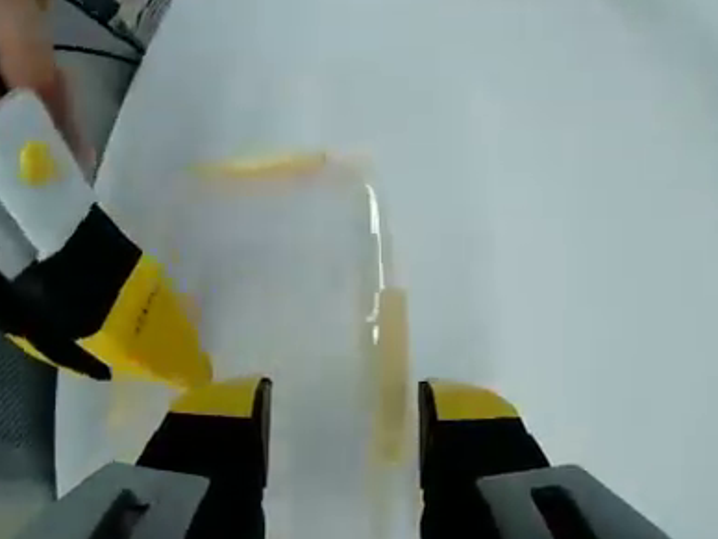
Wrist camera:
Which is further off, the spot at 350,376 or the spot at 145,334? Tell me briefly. The farther one is the spot at 350,376.
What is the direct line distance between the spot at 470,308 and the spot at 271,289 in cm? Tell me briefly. Somewhere around 11.2 centimetres.
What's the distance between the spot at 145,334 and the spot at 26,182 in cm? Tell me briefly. About 4.8 centimetres.
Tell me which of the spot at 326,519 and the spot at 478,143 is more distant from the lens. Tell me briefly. The spot at 478,143, I'd say.
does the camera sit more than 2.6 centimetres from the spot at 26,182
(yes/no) Yes
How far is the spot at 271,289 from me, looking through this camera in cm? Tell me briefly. It's 22.3 centimetres away.
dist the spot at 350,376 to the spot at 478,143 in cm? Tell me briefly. That's roughly 16.3 centimetres.
